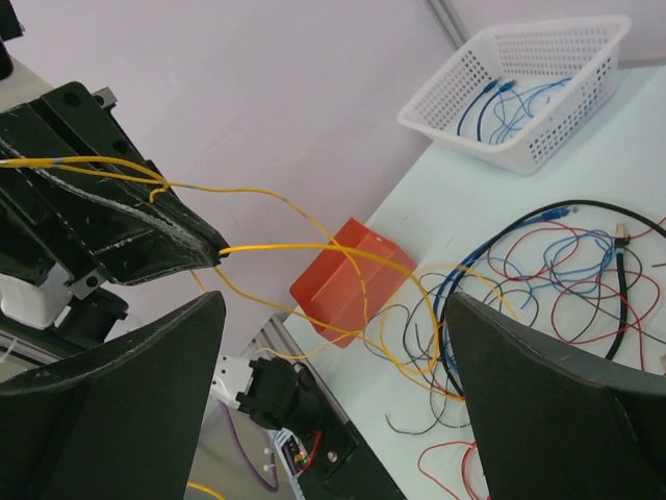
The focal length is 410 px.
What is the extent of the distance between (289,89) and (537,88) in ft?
1.508

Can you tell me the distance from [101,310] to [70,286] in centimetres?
34.4

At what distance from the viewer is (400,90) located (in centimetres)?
87.1

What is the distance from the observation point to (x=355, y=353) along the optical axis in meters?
0.670

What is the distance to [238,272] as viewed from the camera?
841 mm

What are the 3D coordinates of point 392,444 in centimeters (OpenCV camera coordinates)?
(7.2, 24.9, 52.7)

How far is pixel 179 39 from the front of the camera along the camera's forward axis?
26.48 inches

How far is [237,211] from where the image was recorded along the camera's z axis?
80.3cm

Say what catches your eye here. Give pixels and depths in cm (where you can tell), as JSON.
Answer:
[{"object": "yellow cable", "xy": [302, 246]}, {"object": "red tray", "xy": [354, 276], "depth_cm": 78.8}]

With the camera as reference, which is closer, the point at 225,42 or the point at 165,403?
the point at 165,403

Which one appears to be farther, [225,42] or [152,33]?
[225,42]

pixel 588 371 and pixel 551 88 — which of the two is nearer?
pixel 588 371

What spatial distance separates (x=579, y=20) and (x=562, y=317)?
0.466 meters

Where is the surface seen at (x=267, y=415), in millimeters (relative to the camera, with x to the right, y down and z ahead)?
(-94, 219, 547)

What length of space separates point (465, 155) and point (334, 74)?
0.992 feet

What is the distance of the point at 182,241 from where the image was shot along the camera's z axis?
0.604ft

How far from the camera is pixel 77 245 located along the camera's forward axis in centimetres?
22.9

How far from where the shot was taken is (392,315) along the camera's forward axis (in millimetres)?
662
